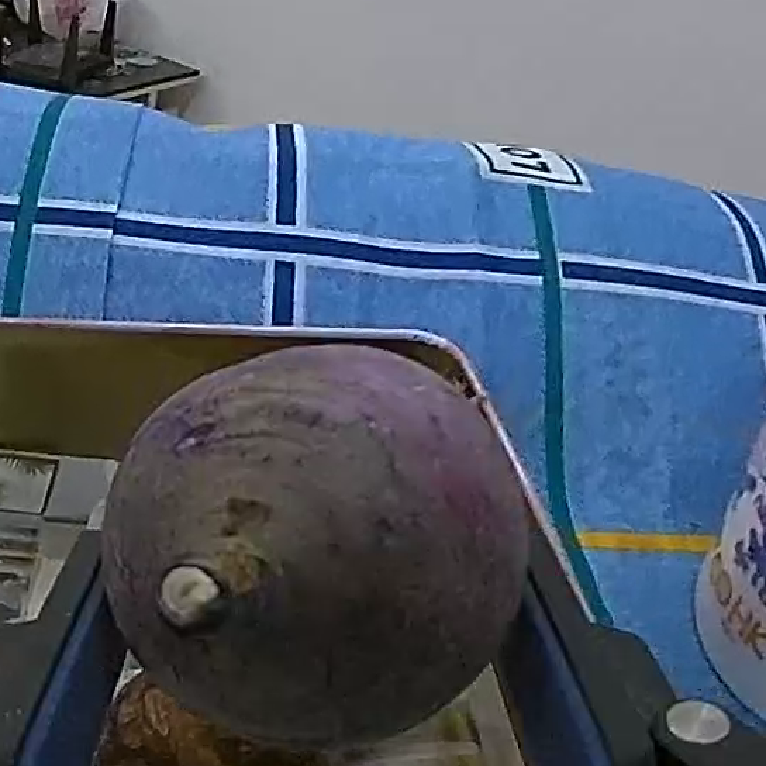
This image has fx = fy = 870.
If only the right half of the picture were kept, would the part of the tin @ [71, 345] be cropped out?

Yes.

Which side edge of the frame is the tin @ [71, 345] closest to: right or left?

Left.

